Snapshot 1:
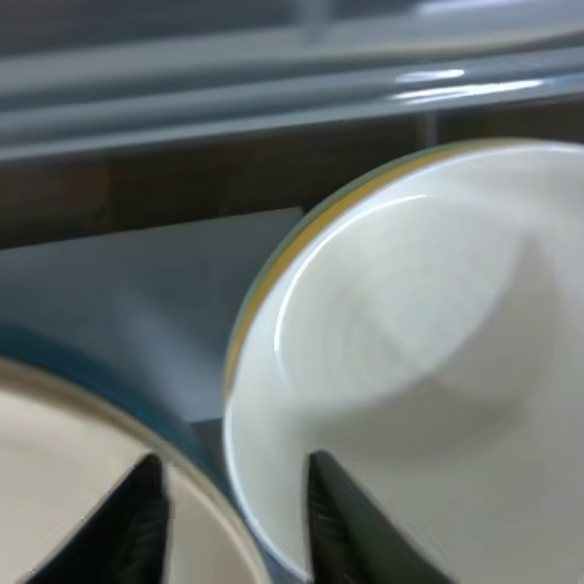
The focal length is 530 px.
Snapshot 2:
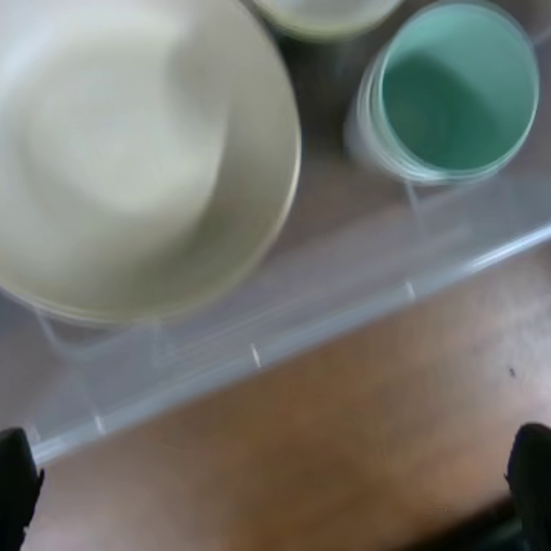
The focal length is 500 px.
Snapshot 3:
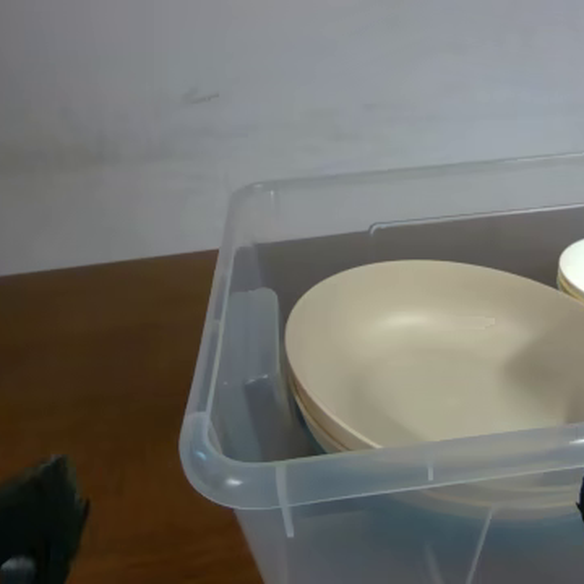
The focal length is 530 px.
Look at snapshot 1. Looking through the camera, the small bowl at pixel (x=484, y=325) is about 16cm away.
